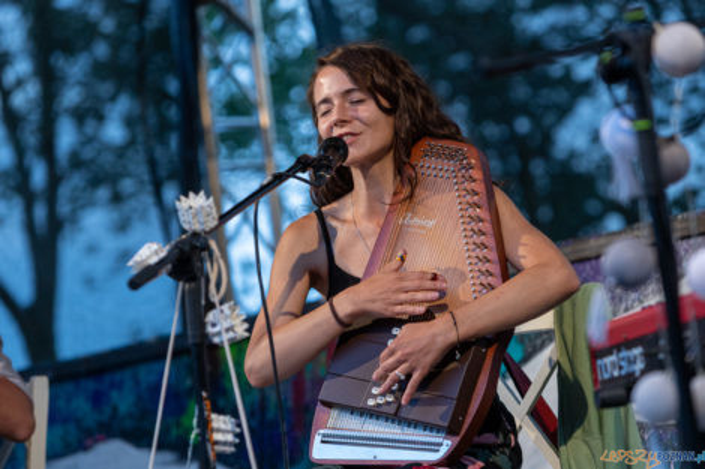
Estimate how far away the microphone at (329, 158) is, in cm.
395.4
